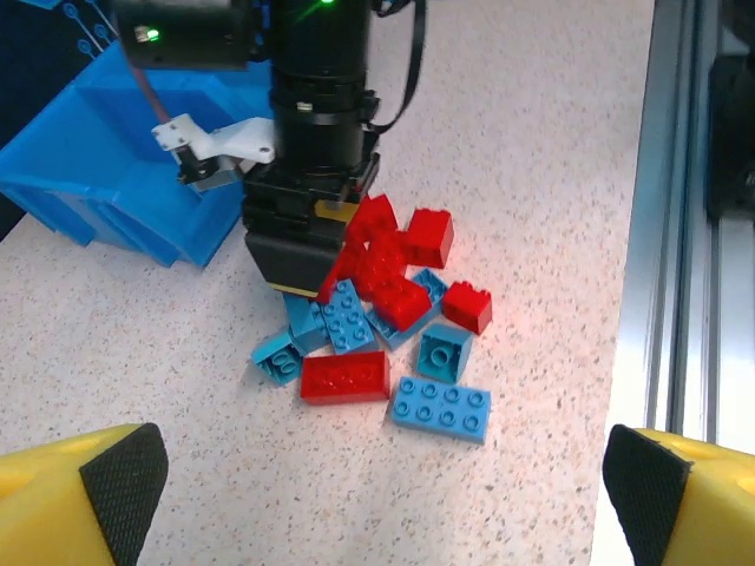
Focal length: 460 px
Input: As a shutter curtain closes across the frame starting from the right, which is hidden last, the light blue brick located at x=276, y=356 or the light blue lego located at x=452, y=412?
Output: the light blue brick
Input: Is it wrong to say that the light blue brick located at x=276, y=356 sits right of the light blue lego located at x=452, y=412 from the camera's point of view?
Output: yes
